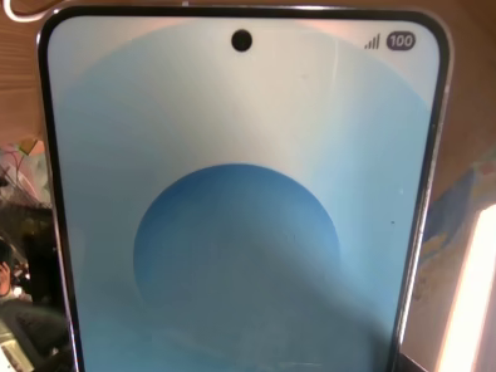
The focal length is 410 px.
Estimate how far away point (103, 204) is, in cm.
7.8
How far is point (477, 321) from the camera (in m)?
1.861
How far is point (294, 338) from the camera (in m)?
0.086
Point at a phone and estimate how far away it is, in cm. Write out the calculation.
Location: (241, 118)
Edge pixels: (58, 229), (420, 229)
Size in the image = 420 - 58 = 362 px
Real size ~ 7.0 cm
Distance = focal length * real size / size in the image = 410 * 7.0 / 362 = 7.9 cm
